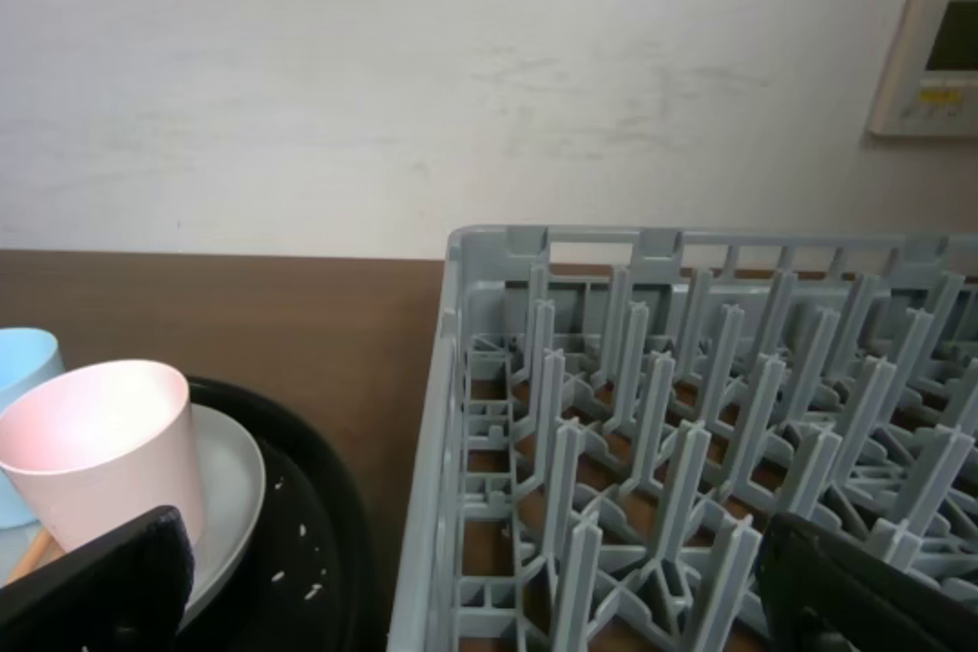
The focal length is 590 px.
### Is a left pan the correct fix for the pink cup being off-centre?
yes

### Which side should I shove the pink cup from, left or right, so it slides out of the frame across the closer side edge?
right

